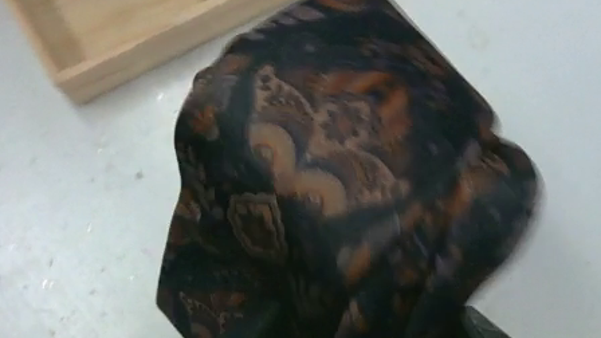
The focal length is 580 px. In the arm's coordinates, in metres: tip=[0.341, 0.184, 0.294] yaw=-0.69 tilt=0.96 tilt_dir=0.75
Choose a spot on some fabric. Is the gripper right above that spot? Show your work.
Fabric: at (354, 205)
Where the gripper would land: (364, 315)
Offset right in the picture ≈ -0.006 m
Offset up in the picture ≈ 0.025 m
Picture right, in the arm's axes = (cos(yaw), sin(yaw)) = (cos(-0.69), sin(-0.69)) = (0.771, -0.637)
Picture up, in the arm's axes = (-sin(yaw), cos(yaw)) = (0.637, 0.771)
Move = offset right × picture right + offset up × picture up = -0.006 × (0.771, -0.637) + 0.025 × (0.637, 0.771) = (0.011, 0.023) m
Target = tip + move = (0.341, 0.184) + (0.011, 0.023) = (0.352, 0.207) m
Distance to move = √(0.011² + 0.023²) = 0.025 m
Lined up (within 0.02 m)? 0.025 ≥ 0.02, so no
